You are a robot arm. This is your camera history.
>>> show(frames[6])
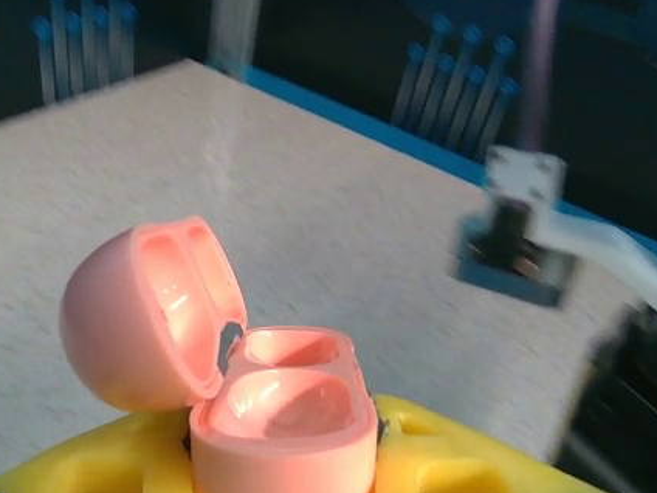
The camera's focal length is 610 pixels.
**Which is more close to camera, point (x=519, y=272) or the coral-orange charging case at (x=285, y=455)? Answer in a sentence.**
It looks like the coral-orange charging case at (x=285, y=455) is nearer.

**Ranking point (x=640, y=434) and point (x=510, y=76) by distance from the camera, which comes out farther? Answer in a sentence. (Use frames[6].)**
Point (x=510, y=76), it's more distant.

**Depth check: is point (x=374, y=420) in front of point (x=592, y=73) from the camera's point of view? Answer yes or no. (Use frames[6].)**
Yes

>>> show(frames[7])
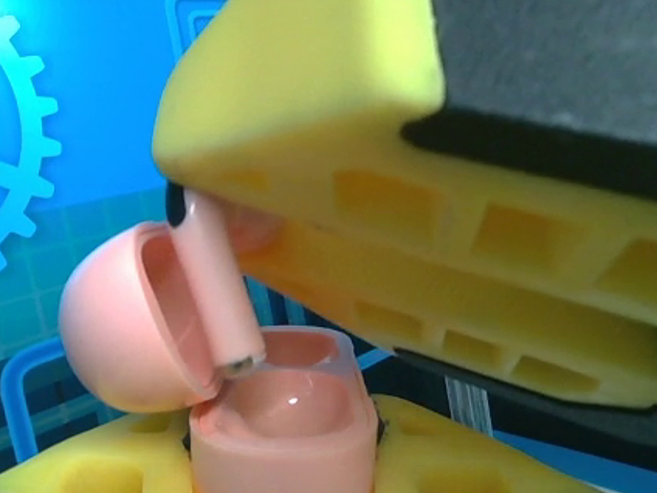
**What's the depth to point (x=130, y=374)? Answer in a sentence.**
Point (x=130, y=374) sits about 2.6 inches away.

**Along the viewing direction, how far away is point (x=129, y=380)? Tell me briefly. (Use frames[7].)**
Somewhere near 2.6 inches.

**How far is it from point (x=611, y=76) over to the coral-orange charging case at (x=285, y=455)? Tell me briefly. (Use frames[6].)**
Looks like 25.2 inches.

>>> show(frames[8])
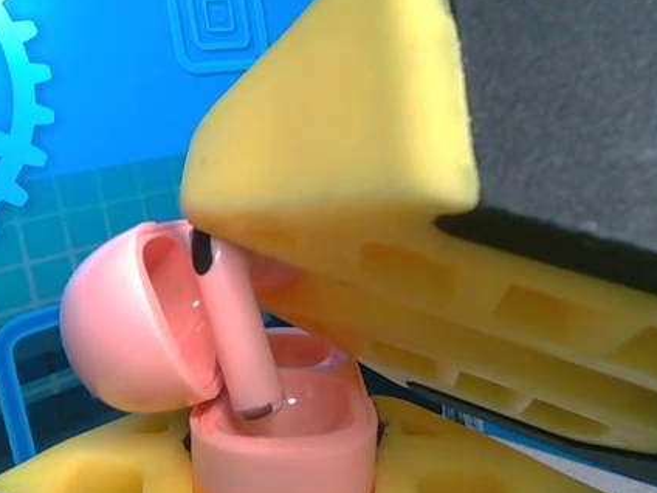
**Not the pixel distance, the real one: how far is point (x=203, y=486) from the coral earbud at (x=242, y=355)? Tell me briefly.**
About 0.6 inches apart.

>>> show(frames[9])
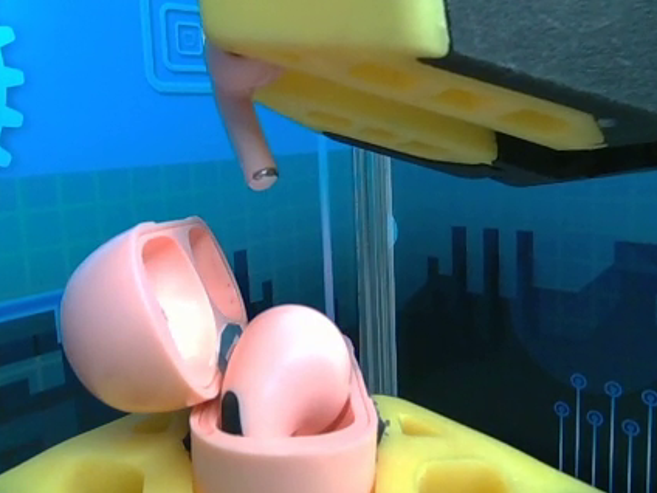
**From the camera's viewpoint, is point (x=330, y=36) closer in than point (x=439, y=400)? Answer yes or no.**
Yes

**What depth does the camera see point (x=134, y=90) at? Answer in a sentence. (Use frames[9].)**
The depth is 23.0 inches.

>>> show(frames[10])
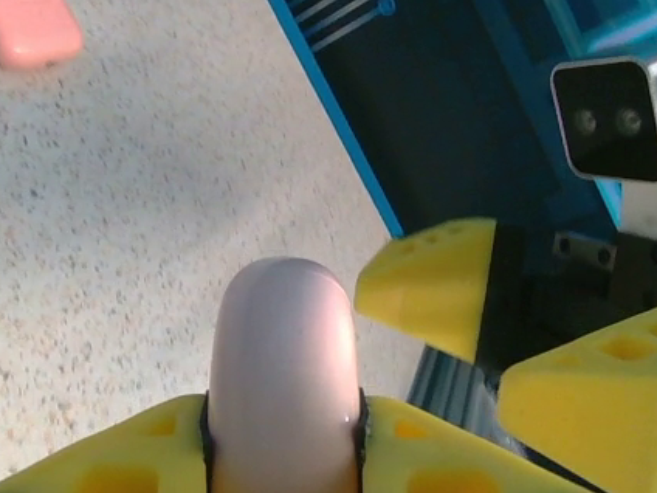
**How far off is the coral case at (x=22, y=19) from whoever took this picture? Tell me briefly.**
About 10.8 inches from the camera.

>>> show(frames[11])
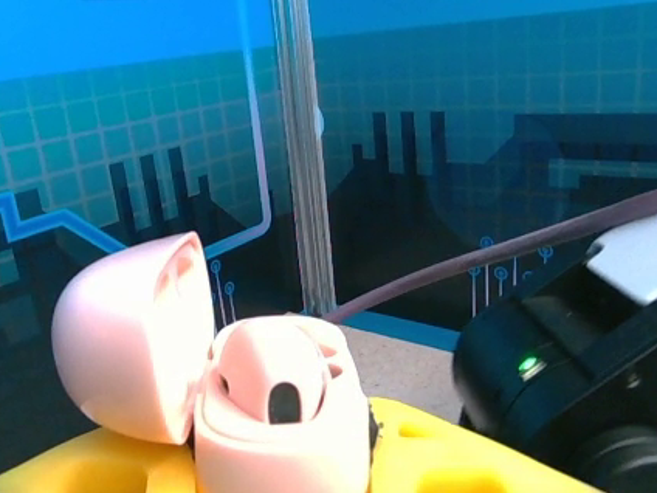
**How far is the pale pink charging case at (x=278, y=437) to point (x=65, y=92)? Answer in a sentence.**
It comes to 25.0 inches.

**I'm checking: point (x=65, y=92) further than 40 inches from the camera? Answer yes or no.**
No

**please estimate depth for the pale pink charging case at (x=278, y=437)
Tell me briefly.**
Around 2.4 inches.

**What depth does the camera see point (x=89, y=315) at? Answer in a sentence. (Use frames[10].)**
The depth is 11.0 inches.

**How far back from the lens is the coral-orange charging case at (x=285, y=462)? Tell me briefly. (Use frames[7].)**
2.4 inches or so.

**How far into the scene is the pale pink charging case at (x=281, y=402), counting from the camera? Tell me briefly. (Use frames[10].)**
2.9 inches from the camera.

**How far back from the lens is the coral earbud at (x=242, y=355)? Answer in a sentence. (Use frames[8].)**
The coral earbud at (x=242, y=355) sits about 2.6 inches away.

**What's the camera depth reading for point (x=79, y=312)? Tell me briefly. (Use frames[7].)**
2.6 inches.

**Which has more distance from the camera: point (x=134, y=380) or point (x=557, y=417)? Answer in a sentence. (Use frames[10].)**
I think point (x=134, y=380).

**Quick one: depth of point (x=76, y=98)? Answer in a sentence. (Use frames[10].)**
It's about 12.6 inches away.

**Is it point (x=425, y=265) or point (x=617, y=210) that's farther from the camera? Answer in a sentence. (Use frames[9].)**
Point (x=425, y=265) sits farther back.

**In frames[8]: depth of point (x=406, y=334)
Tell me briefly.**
Somewhere near 3.1 inches.

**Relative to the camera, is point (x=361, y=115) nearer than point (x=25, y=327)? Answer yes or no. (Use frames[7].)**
Yes

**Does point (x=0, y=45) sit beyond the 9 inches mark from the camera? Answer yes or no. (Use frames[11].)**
Yes

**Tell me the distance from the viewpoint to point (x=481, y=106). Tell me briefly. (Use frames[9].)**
Roughly 3.4 inches.

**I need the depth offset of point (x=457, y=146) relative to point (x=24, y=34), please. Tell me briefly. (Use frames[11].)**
8.4 inches behind.

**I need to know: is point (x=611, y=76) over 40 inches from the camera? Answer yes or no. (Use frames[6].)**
No

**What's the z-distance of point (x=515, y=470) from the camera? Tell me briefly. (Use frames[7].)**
About 2.8 inches from the camera.

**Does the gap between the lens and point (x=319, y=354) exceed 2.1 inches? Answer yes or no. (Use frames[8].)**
Yes

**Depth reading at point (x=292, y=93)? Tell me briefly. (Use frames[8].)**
Approximately 2.3 inches.

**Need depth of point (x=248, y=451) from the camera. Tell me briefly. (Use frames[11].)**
Close to 2.4 inches.

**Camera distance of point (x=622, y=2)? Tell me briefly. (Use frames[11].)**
Maybe 24.5 inches.

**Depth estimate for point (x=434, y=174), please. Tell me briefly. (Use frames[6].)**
25.9 inches, roughly.

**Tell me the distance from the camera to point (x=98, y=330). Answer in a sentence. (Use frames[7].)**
That's 2.5 inches.

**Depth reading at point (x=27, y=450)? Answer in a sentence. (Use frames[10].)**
It's 9.2 inches away.

